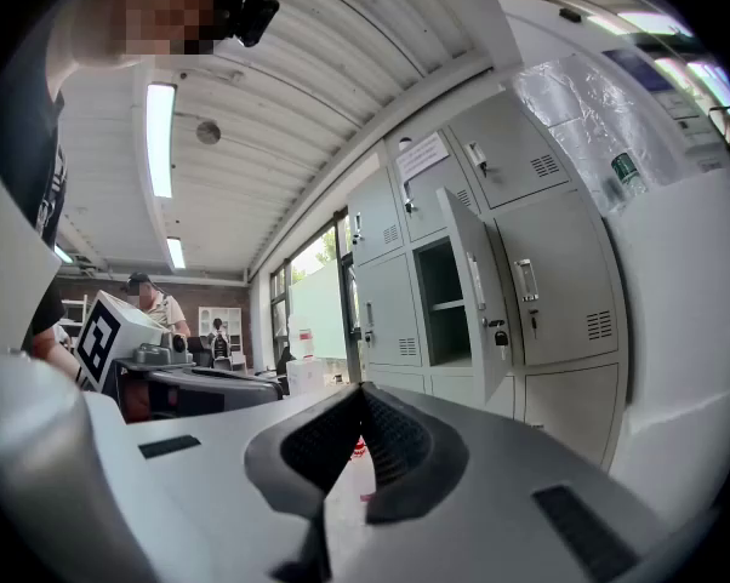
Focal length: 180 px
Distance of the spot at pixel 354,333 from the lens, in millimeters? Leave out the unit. 1968
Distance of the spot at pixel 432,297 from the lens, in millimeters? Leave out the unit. 663
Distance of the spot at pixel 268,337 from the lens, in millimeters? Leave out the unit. 3615
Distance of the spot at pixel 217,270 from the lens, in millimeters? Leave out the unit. 3928
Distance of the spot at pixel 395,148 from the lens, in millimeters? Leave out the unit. 1272
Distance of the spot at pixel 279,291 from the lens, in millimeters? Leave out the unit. 3694
